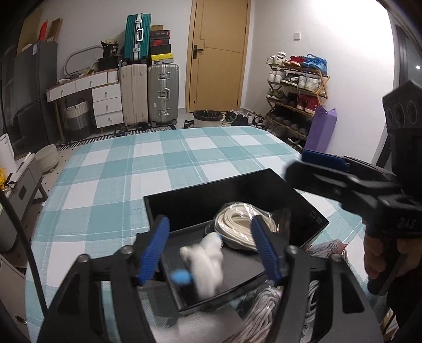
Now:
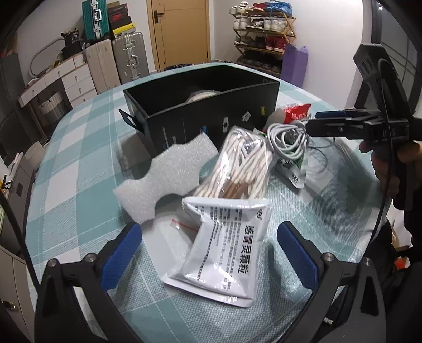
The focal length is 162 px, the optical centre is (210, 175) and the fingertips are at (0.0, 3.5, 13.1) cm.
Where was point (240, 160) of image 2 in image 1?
[263, 323]
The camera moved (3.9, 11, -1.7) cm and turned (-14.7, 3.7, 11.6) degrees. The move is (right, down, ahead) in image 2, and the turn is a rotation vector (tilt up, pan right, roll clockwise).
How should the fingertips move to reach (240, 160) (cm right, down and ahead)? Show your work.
Match in image 1: (263, 323)
Lens distortion: too large to triangulate
Estimated depth ~ 14.3 cm
Right of the camera = (x - centre x) * depth / focal length = (240 - 210) * 14.3 / 162 = 2.6 cm
Down from the camera = (y - centre y) * depth / focal length = (160 - 175) * 14.3 / 162 = -1.3 cm
Offset = (right, down, depth) - fingertips = (2.6, -1.3, 14.3) - (0.0, 3.5, 13.1) = (2.6, -4.8, 1.2) cm
If I closed now, would that point be between the fingertips? no
